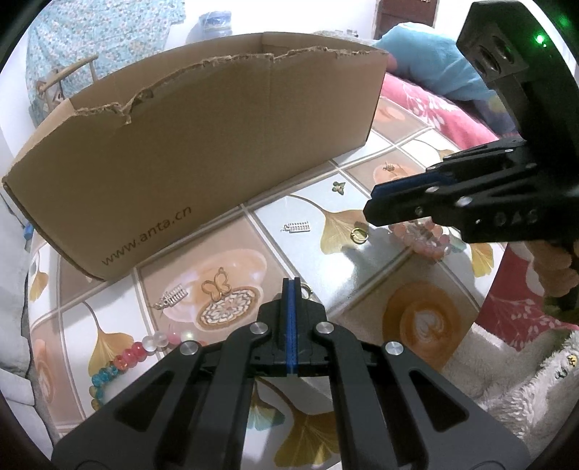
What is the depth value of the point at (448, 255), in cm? approx. 15.1 cm
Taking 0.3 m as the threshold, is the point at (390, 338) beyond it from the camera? no
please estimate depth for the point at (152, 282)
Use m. approx. 0.129 m
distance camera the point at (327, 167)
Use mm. approx. 206 mm
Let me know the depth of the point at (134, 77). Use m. approx. 0.178 m
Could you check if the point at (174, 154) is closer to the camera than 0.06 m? no
